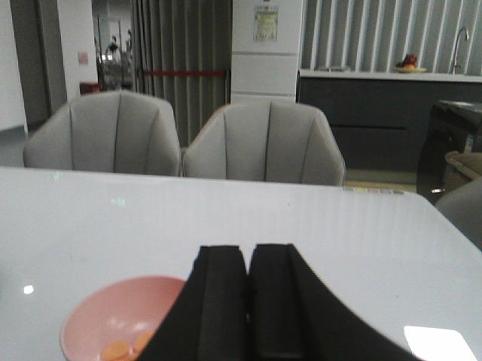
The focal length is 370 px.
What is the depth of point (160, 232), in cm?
62.7
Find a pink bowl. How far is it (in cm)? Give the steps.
Position in the image: (132, 306)
Opposite edges: (109, 286), (134, 339)
Apparent size = √((134 − 109)² + (339 − 286)²) = 59 px
Real size ≈ 6.3 cm
Depth = focal length × real size / apparent size = 370 × 6.3 / 59 = 39.5 cm
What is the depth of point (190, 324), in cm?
8.1
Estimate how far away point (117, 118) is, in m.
1.192
